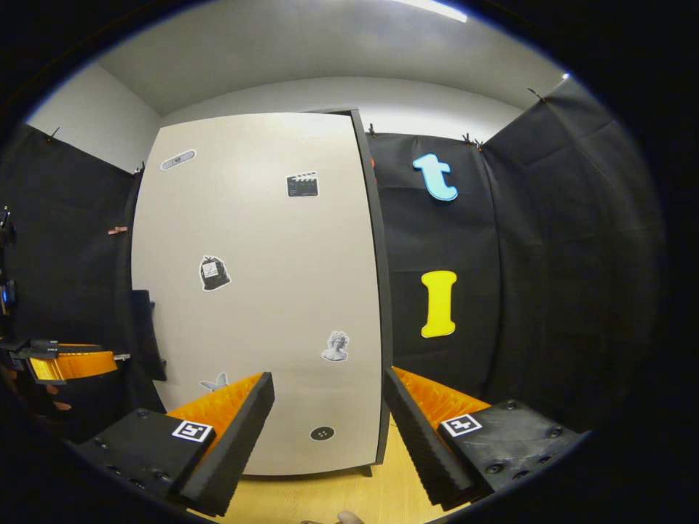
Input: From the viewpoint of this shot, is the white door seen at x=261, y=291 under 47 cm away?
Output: yes
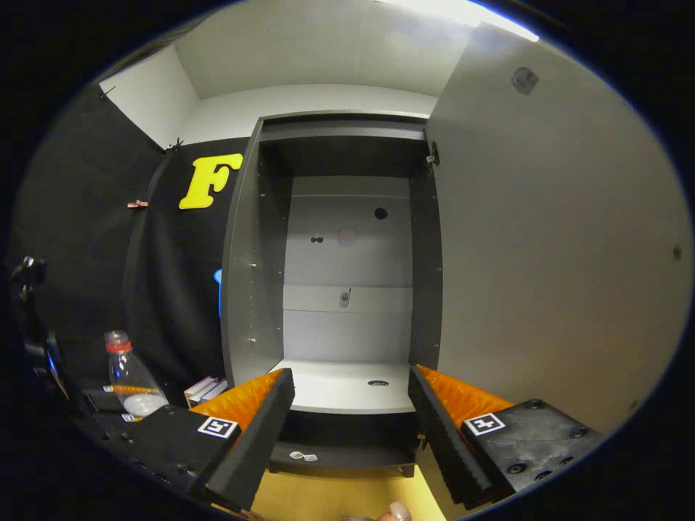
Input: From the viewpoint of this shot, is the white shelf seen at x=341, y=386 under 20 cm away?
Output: no
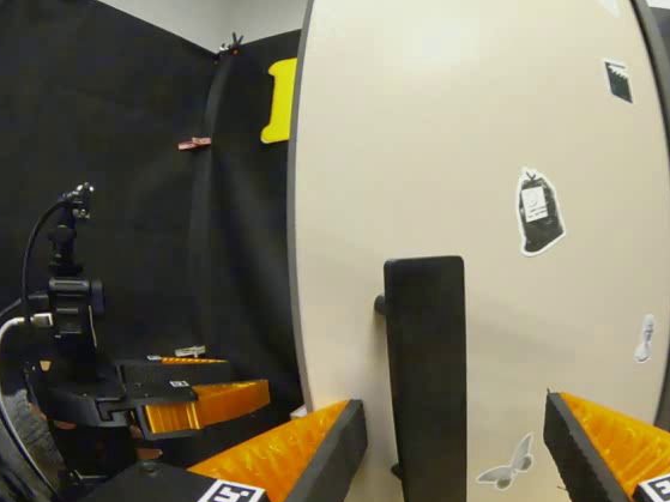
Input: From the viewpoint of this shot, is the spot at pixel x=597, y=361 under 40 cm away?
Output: yes
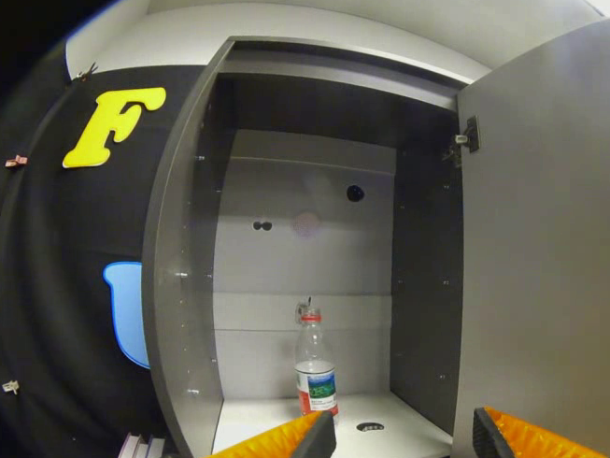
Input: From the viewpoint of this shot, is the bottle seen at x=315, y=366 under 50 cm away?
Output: yes
